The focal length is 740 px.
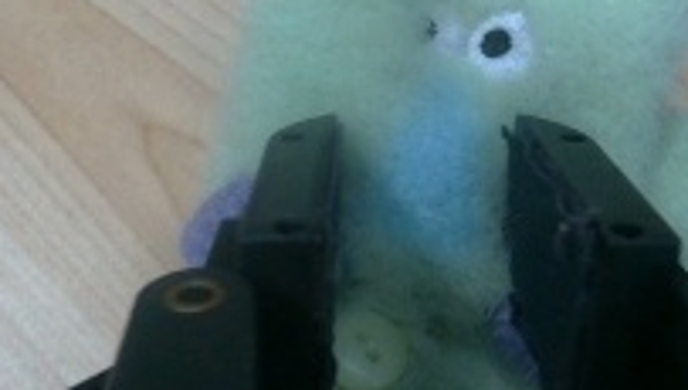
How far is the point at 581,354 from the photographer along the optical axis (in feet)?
0.24

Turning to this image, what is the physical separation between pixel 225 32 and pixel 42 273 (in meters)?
0.05

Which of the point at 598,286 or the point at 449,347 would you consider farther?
the point at 449,347

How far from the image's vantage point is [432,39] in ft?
0.32

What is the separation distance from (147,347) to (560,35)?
60mm

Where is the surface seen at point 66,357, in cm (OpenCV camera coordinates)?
(-4.2, 2.5, 11.4)

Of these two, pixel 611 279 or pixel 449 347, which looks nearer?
pixel 611 279

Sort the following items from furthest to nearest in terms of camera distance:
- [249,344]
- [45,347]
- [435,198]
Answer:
[45,347] > [435,198] > [249,344]

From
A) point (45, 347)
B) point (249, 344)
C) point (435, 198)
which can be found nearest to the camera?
point (249, 344)

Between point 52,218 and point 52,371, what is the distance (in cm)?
2.4

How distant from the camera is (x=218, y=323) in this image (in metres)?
0.07

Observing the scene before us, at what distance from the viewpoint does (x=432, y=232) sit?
89 millimetres

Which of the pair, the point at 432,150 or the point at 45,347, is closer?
the point at 432,150

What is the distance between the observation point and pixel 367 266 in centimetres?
9.1

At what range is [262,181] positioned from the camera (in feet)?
0.27

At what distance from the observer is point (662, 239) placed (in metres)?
0.07

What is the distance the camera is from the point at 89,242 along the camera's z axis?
0.12 metres

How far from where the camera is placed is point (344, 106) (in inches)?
3.72

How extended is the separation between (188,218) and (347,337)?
0.04 m

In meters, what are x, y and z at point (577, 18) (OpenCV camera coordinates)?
(0.029, -0.022, 0.089)

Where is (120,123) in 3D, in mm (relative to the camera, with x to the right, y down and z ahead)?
(-38, -12, 125)
